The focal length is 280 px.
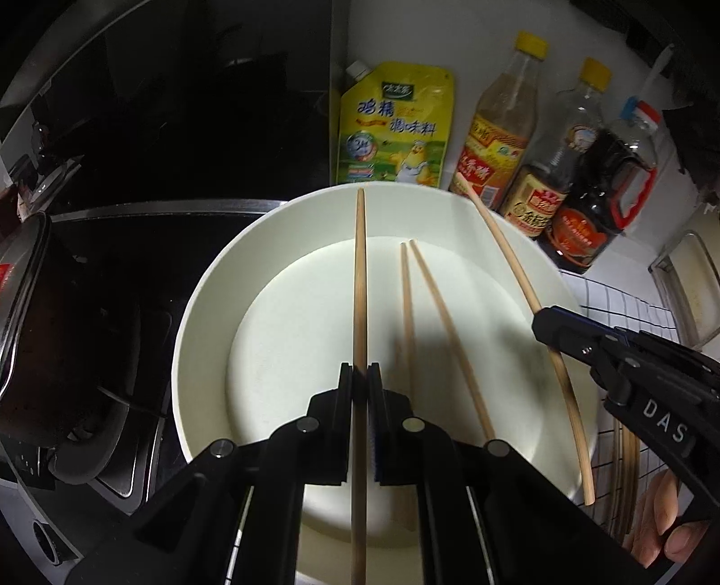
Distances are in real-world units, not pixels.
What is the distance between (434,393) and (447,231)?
145mm

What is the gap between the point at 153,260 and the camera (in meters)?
0.264

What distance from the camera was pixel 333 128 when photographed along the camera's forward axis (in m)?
0.237

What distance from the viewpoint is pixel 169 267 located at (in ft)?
0.852

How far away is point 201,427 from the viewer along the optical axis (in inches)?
5.14

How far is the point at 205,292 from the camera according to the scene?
6.26 inches

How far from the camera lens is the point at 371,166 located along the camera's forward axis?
11.45 inches

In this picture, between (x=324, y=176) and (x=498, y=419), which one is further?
(x=324, y=176)

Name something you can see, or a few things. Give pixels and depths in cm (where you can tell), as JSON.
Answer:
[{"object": "chopstick", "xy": [360, 270]}, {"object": "white bowl", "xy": [203, 315], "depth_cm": 16.0}, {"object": "yellow pouch", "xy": [392, 126], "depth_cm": 26.2}]

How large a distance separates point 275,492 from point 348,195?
0.212 metres

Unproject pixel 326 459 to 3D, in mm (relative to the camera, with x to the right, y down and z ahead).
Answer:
(-9, 45, 69)

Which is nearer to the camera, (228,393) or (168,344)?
(228,393)

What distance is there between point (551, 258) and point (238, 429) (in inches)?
15.44

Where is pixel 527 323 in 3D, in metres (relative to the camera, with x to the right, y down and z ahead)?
(0.157, 0.020, 0.223)

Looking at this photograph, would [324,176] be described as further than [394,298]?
Yes

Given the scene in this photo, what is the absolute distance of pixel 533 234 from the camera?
28.6 centimetres

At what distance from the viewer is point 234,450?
6.4 centimetres

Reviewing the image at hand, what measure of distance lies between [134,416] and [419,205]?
296 millimetres
